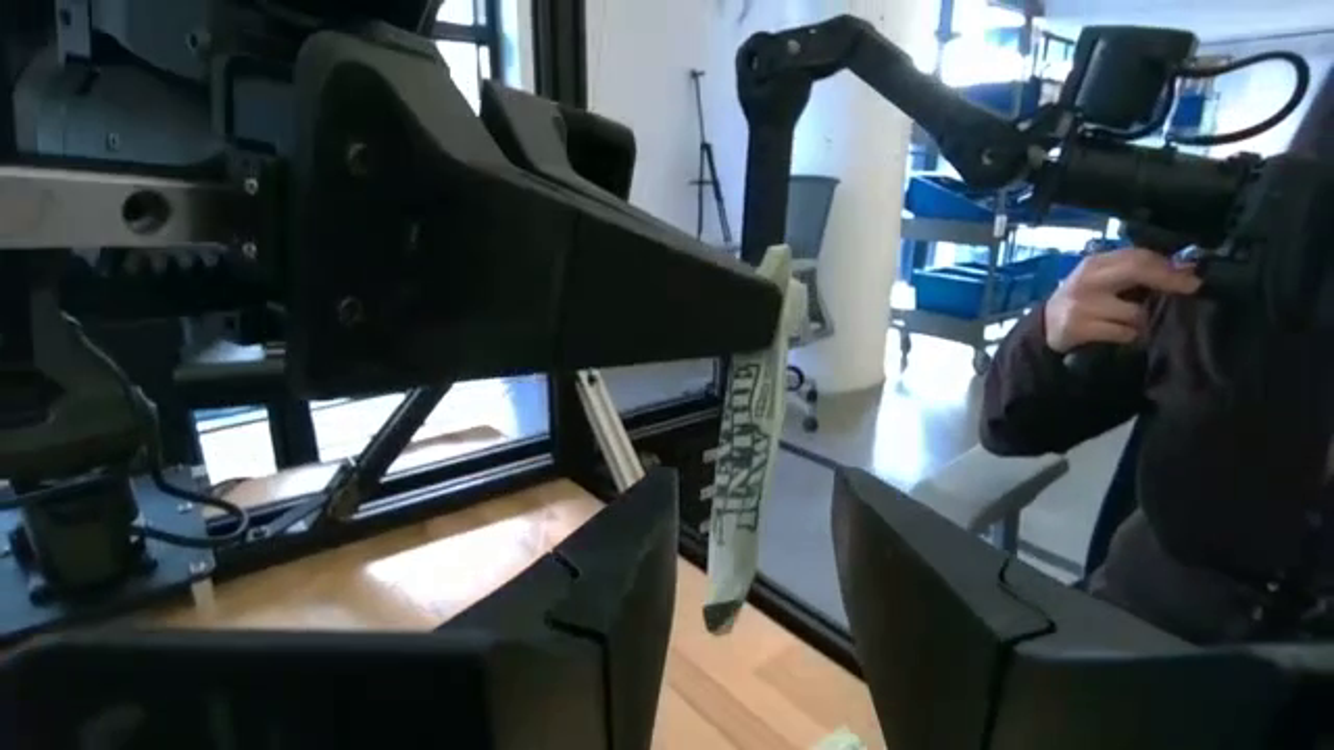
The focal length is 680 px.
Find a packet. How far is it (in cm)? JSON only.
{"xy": [730, 523], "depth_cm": 11.2}
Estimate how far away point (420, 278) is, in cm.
12.4
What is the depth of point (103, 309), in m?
0.121
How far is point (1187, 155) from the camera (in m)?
0.474
